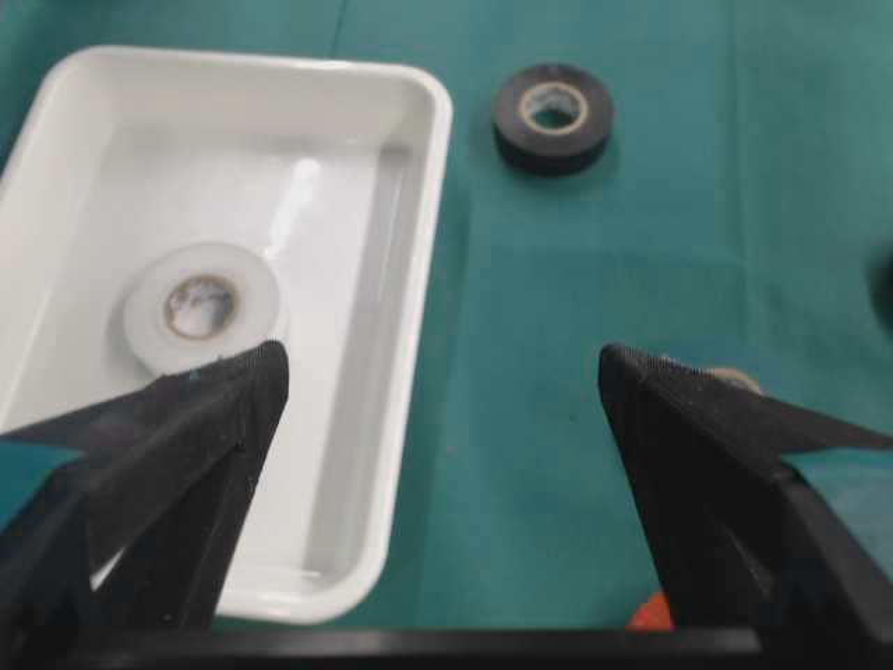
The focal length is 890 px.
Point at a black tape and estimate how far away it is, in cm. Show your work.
Location: (553, 110)
Endpoints: (494, 119), (611, 119)
Apparent span = 611 - 494 = 117 px
Actual span ≈ 6.4 cm
Depth = focal length · actual span / apparent span = 890 · 6.4 / 117 = 48.7 cm
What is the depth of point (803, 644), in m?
0.092
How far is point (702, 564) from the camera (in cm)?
12.7
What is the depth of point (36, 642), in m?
0.085
